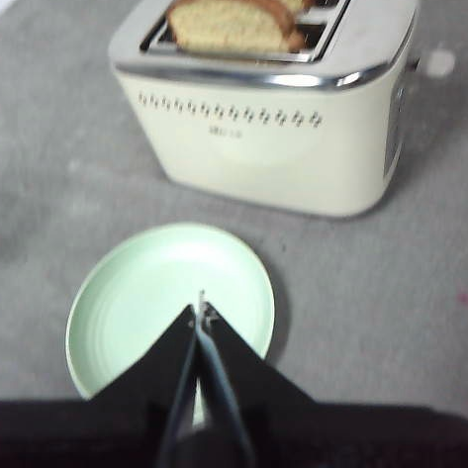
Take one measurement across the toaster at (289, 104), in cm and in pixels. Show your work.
Physical size ≈ 23.6 cm
Edge pixels: (131, 104), (403, 104)
Size in pixels = 403 − 131 = 272 px
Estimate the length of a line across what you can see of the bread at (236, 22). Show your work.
Physical size ≈ 10.0 cm
Edge pixels: (169, 22), (294, 22)
Size in pixels = 294 − 169 = 125 px
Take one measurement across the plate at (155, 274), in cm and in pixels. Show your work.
Physical size ≈ 19.8 cm
Edge pixels: (68, 325), (268, 278)
Size in pixels = √((268 − 68)² + (325 − 278)²) = 205 px
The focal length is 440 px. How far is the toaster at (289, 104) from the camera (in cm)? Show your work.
Depth = focal length × physical size ÷ size in pixels = 440 × 23.6 ÷ 272 = 38.2 cm
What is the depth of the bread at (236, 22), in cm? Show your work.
Depth = focal length × physical size ÷ size in pixels = 440 × 10.0 ÷ 125 = 35.2 cm
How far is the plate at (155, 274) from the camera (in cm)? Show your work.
Depth = focal length × physical size ÷ size in pixels = 440 × 19.8 ÷ 205 = 42.5 cm
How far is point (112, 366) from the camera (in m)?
0.414
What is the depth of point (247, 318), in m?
0.402
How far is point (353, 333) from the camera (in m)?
0.382
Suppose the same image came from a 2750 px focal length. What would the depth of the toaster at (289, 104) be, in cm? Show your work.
Depth = focal length × physical size ÷ size in pixels = 2750 × 23.6 ÷ 272 = 238.6 cm
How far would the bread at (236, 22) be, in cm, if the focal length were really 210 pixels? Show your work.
Depth = focal length × physical size ÷ size in pixels = 210 × 10.0 ÷ 125 = 16.8 cm
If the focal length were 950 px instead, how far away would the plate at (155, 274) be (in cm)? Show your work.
Depth = focal length × physical size ÷ size in pixels = 950 × 19.8 ÷ 205 = 91.8 cm
